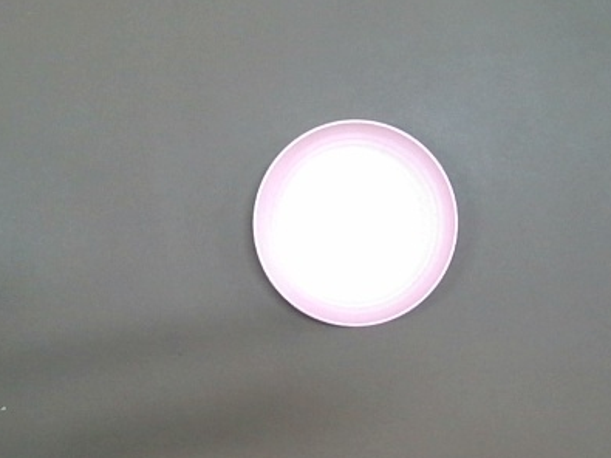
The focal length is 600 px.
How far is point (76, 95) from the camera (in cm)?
56.8
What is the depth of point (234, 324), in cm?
60.5
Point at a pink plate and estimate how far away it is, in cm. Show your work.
Pixel: (356, 209)
Edge pixels: (283, 295), (427, 151)
Size in the image = √((427 - 283)² + (295 - 151)²) = 204 px
Real size ≈ 19.5 cm
Depth = focal length · real size / size in the image = 600 · 19.5 / 204 = 57.4 cm
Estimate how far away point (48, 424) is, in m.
0.613
